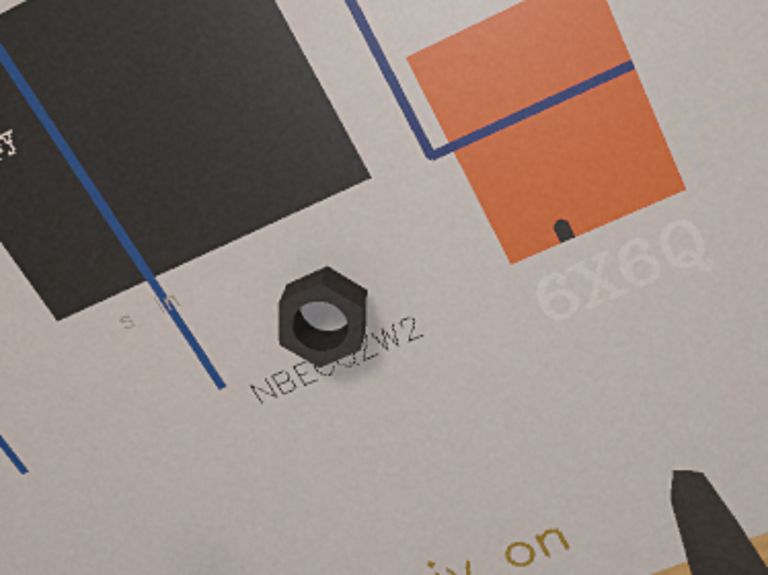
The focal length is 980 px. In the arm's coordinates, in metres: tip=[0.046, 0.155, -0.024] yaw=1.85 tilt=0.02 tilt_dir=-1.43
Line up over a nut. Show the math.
Nut: at (315, 337)
Where the gripper would land: (369, 316)
Gap right in the picture ≈ -0.010 m
Gap up in the picture ≈ -0.003 m
Picture right, in the arm's axes = (cos(yaw), sin(yaw)) = (cos(1.85), sin(1.85)) = (-0.276, 0.961)
Picture up, in the arm's axes = (-sin(yaw), cos(yaw)) = (-0.961, -0.276)
Move = gap right * picture right + gap up * picture up = -0.010 * (-0.276, 0.961) + (-0.003) * (-0.961, -0.276) = (0.006, -0.009) m
Target = tip + move = (0.046, 0.155) + (0.006, -0.009) = (0.052, 0.146) m
Length of the move = sqrt(0.006^2 + (-0.009)^2) = 0.011 m
Lined up before the move (within 0.02 m)? 0.011 < 0.02, so yes
